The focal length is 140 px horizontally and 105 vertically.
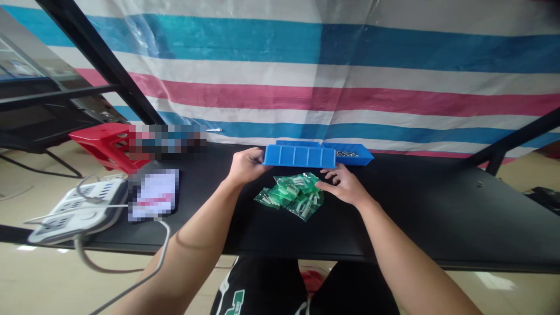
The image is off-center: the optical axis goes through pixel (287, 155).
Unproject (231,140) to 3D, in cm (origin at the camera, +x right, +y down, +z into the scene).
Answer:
(-20.4, -7.3, 50.7)

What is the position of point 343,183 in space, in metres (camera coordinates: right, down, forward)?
(0.116, 0.077, 0.290)

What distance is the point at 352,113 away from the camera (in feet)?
1.41

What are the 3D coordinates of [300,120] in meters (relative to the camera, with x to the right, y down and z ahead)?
(0.038, -0.144, 0.428)

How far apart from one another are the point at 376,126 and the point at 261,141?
15.70 inches

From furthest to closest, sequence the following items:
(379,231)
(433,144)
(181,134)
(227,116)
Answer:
(433,144), (181,134), (227,116), (379,231)

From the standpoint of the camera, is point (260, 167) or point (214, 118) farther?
point (214, 118)

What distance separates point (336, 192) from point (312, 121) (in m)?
0.28

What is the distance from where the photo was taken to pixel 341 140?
538mm

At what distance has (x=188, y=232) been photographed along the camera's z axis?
8.38 inches

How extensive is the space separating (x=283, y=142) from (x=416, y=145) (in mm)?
503

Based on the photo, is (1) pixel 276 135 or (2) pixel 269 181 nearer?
(2) pixel 269 181

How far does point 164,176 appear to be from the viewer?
1.205ft

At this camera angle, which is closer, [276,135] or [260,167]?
[260,167]

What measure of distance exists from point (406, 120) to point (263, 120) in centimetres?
44.0

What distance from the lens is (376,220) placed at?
0.26m

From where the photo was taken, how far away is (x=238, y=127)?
442mm

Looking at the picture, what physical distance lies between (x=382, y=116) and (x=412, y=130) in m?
0.14

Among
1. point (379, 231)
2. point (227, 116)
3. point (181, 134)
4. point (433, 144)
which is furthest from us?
point (433, 144)

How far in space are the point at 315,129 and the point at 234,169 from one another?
31.5cm

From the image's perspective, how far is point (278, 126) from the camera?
1.496 feet

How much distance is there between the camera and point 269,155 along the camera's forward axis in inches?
10.48

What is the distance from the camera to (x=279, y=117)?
0.42 meters
